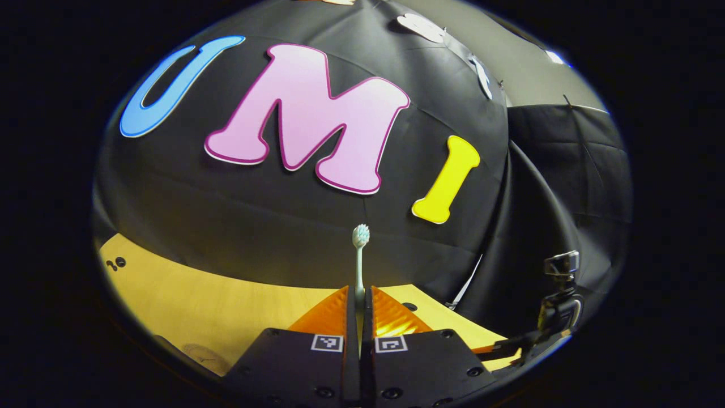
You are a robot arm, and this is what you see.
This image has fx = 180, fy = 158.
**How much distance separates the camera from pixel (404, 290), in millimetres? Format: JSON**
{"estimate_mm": 580}

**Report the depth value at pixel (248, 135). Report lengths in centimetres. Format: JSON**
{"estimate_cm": 25.9}

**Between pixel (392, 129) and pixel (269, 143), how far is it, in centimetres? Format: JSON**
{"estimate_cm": 26.8}

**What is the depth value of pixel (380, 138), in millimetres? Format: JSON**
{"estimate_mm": 375}

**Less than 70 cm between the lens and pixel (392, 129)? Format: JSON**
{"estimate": true}

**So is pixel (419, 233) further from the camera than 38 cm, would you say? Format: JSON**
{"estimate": true}

